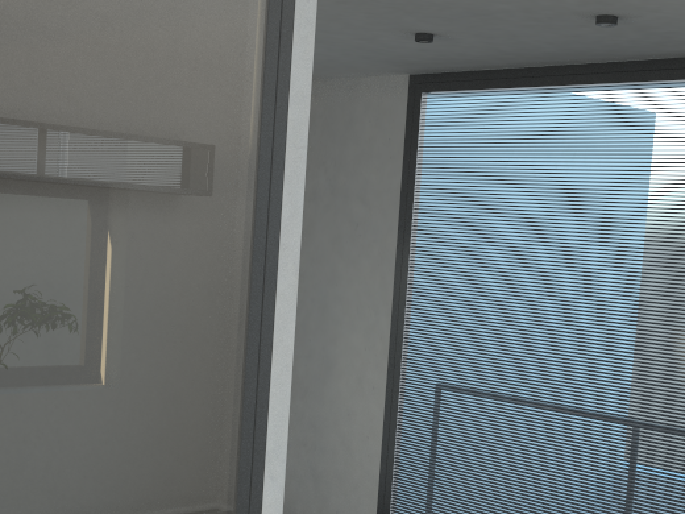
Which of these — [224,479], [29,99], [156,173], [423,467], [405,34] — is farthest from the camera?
[423,467]

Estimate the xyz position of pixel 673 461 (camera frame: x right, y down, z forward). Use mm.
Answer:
(1480, 915, 5168)

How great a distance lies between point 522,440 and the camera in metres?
5.77

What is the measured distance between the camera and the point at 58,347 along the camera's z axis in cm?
178

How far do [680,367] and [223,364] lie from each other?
362cm

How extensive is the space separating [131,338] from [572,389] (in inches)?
158

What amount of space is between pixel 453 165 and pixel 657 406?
1.71 m

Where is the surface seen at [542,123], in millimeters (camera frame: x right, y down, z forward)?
(976, -650, 5765)

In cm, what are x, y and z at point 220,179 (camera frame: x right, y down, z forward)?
(-20, -13, 197)

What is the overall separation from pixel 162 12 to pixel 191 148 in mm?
217

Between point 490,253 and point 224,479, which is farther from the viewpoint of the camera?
point 490,253

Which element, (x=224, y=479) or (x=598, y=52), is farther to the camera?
(x=598, y=52)

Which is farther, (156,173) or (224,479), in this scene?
(224,479)

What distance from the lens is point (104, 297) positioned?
1.83 meters

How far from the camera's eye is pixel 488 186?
5991 millimetres

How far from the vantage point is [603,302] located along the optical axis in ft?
17.9

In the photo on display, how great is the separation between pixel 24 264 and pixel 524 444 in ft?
14.3

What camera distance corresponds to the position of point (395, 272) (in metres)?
6.42

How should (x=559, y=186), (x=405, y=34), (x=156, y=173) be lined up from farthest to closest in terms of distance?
(x=559, y=186)
(x=405, y=34)
(x=156, y=173)

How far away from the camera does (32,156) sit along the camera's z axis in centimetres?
173

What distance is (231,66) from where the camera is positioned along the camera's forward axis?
1.97 m

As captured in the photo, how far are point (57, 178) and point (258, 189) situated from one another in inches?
15.3

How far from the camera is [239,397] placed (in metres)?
2.03
